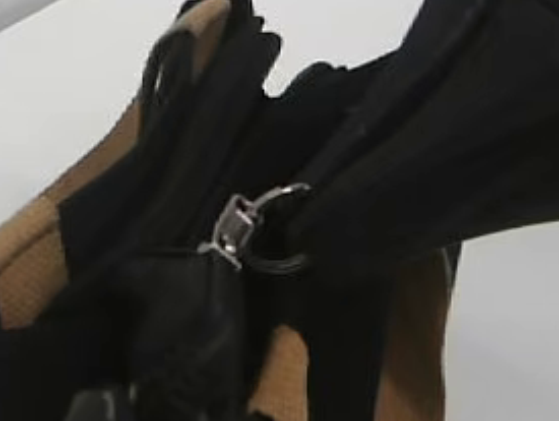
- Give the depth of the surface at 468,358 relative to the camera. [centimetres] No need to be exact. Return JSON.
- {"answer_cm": 51}
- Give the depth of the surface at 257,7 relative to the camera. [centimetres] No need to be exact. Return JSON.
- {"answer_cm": 71}
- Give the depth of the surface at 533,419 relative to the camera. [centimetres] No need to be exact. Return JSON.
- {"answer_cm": 49}
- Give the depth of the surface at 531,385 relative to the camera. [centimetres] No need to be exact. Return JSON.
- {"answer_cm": 50}
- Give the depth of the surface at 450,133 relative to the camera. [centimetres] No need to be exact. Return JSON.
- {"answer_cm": 23}
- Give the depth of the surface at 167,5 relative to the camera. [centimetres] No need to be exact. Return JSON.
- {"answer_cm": 69}
